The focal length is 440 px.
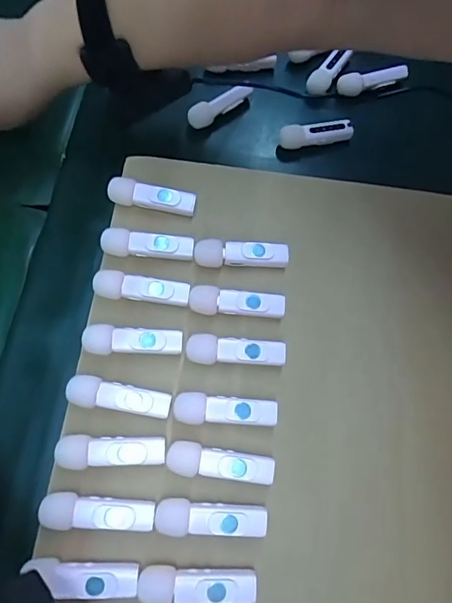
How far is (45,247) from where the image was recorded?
355mm

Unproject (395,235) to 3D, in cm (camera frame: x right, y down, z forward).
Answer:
(13.2, -5.2, 34.6)

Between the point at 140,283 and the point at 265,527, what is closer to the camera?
the point at 265,527

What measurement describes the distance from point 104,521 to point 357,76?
40.5 centimetres

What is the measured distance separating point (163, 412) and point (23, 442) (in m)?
0.095

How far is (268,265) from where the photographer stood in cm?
31.9

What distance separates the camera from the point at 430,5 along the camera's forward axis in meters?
0.257

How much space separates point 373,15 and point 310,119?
119 mm

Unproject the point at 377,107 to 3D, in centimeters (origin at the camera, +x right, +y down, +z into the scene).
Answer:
(12.6, -16.2, 36.8)

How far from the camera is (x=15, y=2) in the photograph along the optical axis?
2.383 ft

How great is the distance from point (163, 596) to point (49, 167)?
34.0cm

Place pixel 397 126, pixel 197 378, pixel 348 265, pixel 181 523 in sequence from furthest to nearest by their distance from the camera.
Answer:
1. pixel 397 126
2. pixel 348 265
3. pixel 197 378
4. pixel 181 523

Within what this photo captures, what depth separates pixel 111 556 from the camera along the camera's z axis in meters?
0.257

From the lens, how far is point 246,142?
398mm

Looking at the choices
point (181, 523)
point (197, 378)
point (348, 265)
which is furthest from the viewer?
point (348, 265)

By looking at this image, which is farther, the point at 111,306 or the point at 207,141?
the point at 207,141

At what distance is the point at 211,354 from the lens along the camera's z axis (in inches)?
11.36

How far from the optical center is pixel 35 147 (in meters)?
0.401

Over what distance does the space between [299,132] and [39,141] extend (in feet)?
0.763

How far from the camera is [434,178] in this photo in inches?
15.89

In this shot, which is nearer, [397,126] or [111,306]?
[111,306]

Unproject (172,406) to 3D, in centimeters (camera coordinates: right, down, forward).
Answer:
(-3.4, 6.6, 27.7)

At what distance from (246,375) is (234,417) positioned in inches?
1.25
